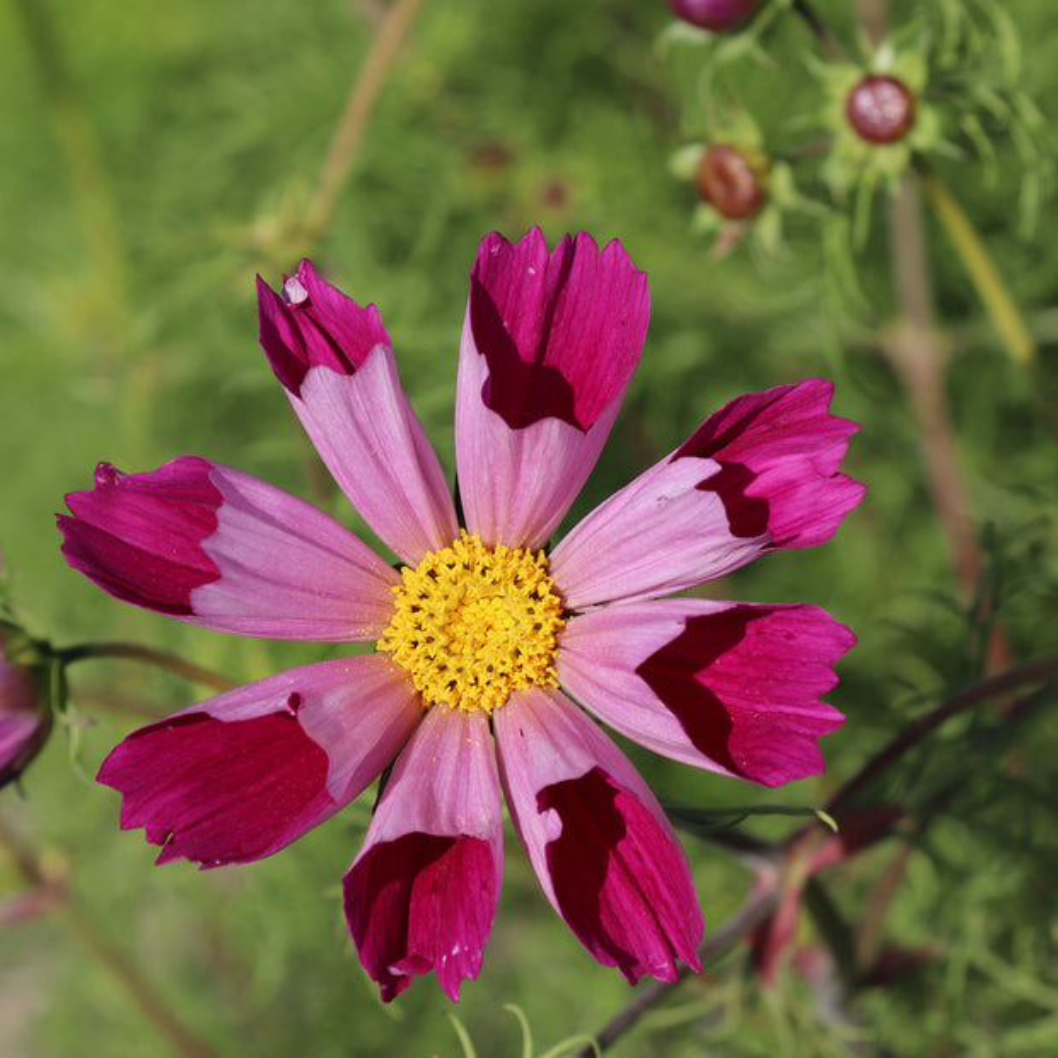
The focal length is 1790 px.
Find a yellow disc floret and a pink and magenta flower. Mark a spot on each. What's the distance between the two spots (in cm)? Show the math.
Yellow disc floret: pixel (475, 625), depth ~ 16.1 cm
Pink and magenta flower: pixel (483, 620), depth ~ 16.1 cm
Offset across the image ~ 0.1 cm
Depth offset = 16.1 - 16.1 = 0.0 cm
Total distance = sqrt(offset across the image**2 + depth offset**2) = sqrt(0.1**2 + 0.0**2) = 0.1 cm
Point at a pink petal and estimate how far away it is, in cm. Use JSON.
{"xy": [226, 555], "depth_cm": 15.2}
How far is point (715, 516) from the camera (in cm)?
14.6
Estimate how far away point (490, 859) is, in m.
0.147
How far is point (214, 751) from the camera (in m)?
0.148
